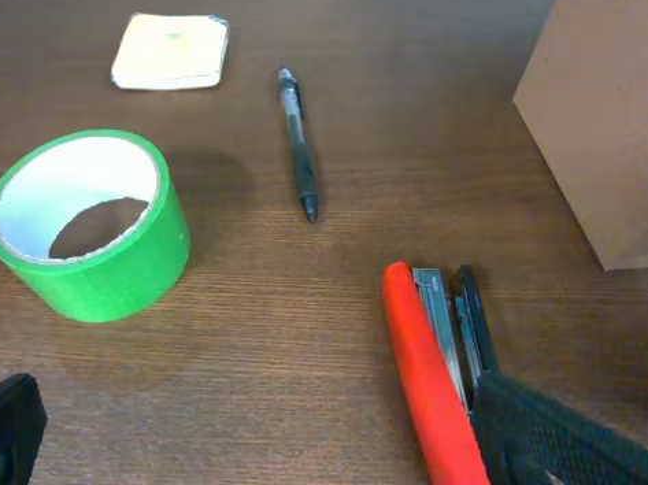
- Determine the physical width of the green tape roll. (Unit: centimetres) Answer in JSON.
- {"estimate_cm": 8.1}
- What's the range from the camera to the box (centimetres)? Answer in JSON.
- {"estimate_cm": 21.0}
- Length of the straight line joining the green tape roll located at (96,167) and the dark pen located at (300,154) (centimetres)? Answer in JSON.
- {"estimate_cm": 12.0}
